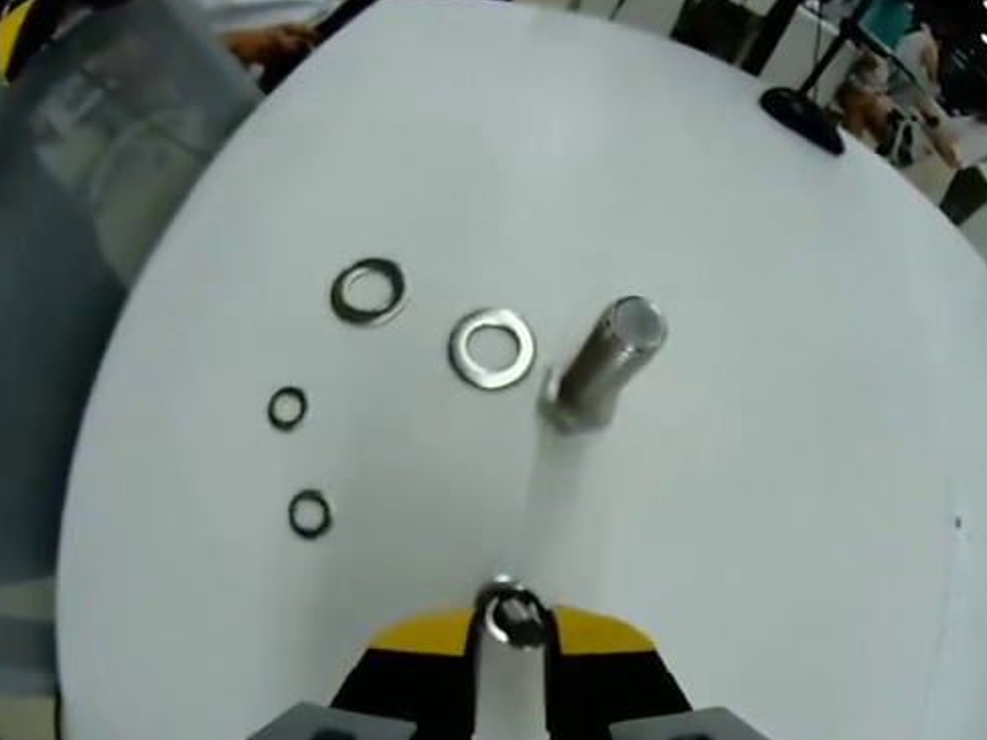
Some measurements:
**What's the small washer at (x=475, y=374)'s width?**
Side to side, the width of the small washer at (x=475, y=374) is about 0.035 m.

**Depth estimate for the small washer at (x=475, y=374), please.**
Looking through the camera, the small washer at (x=475, y=374) is about 0.171 m away.

